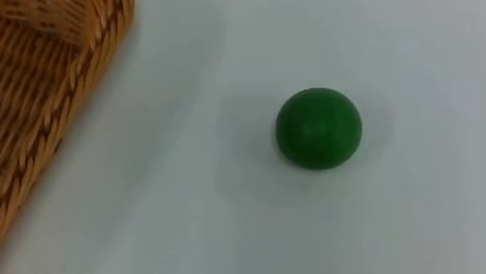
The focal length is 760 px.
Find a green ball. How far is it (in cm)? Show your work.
Location: (319, 127)
Edges: (274, 129), (362, 129)
Size in pixels = 362 - 274 = 88 px
True size ≈ 4.4 cm
Distance from the camera = focal length × true size / size in pixels = 760 × 4.4 / 88 = 38.0 cm
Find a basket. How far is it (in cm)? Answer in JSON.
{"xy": [91, 21], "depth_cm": 39.5}
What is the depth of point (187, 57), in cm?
43.9
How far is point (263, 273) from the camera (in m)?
0.39
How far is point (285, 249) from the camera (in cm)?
39.3
